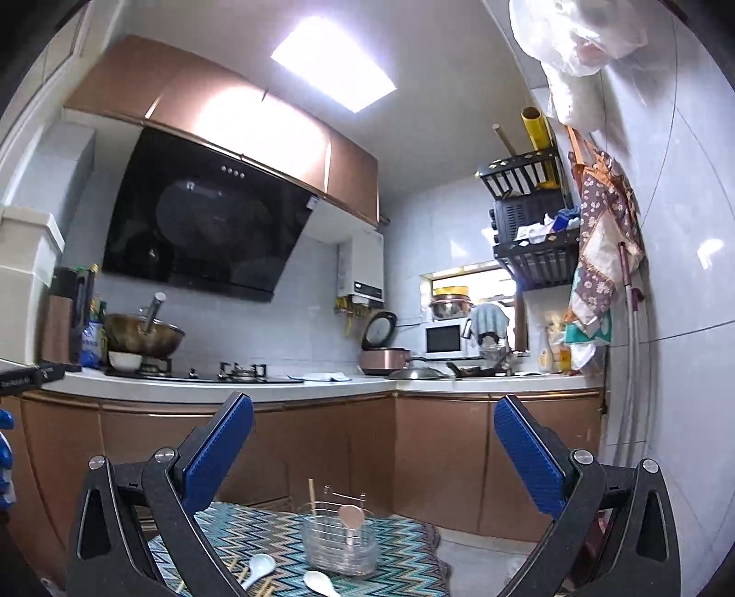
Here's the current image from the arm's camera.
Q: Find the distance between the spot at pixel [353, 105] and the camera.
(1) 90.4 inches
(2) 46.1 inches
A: (2)
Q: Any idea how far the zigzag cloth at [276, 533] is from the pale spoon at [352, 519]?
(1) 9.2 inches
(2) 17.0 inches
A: (1)
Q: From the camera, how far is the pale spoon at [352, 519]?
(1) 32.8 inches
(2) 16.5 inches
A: (2)
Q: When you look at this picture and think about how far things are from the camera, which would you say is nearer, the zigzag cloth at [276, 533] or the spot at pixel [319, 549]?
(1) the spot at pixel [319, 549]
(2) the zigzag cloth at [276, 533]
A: (1)
